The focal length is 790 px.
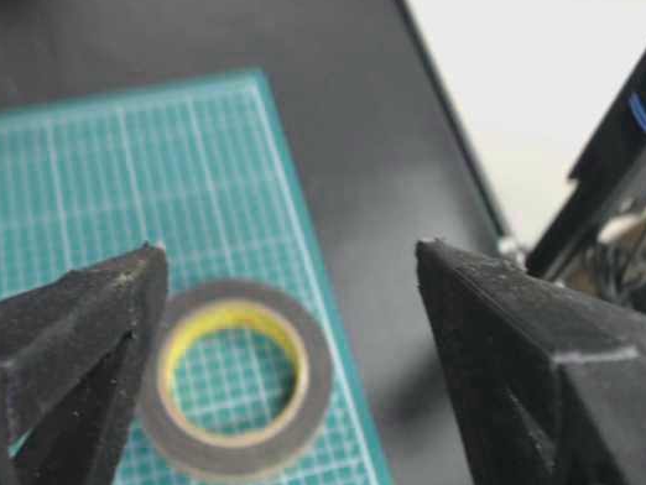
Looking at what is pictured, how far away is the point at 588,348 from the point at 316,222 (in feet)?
1.42

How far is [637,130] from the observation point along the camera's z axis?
360 millimetres

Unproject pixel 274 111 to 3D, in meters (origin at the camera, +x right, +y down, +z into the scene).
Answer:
(-0.035, -0.095, 0.568)

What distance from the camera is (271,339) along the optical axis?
48.4cm

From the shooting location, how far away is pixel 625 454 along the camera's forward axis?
0.282ft

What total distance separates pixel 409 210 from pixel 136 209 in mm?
183

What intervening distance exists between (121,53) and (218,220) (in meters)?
0.16

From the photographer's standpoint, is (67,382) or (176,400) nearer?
(67,382)

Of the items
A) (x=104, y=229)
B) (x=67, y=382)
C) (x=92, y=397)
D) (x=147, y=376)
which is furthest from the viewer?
(x=104, y=229)

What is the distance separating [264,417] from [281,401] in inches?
0.55

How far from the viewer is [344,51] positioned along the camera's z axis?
0.60 metres

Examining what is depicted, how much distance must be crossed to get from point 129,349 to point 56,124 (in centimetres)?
44.5

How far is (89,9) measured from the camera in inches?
23.54

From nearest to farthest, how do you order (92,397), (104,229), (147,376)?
1. (92,397)
2. (147,376)
3. (104,229)

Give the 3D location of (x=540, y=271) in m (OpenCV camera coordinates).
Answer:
(0.131, 0.018, 0.477)

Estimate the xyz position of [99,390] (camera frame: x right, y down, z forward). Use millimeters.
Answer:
(-38, 25, 135)

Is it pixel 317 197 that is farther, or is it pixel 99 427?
pixel 317 197

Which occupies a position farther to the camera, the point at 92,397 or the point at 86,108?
the point at 86,108

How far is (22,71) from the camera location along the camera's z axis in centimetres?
56.6

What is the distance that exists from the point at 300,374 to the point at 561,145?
0.30 metres

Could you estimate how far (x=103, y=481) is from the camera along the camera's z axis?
127 mm

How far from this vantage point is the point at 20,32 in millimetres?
582

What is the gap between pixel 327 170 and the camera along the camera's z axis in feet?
1.80
